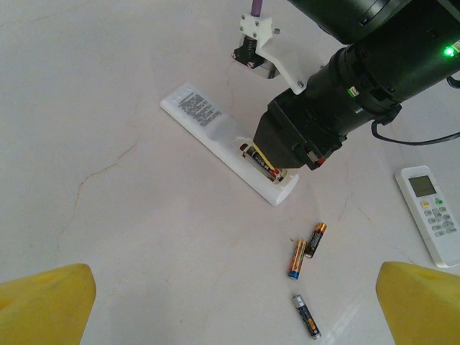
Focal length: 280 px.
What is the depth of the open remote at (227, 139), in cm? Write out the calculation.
Actual span ≈ 18.0 cm
Edges: (173, 91), (289, 193)
Span in pixels = √((289 - 173)² + (193 - 91)²) = 154 px
Depth = focal length · actual span / span in pixels = 280 · 18.0 / 154 = 32.7 cm
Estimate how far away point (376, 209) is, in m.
0.358
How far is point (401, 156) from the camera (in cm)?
40.7
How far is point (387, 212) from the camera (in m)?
0.360
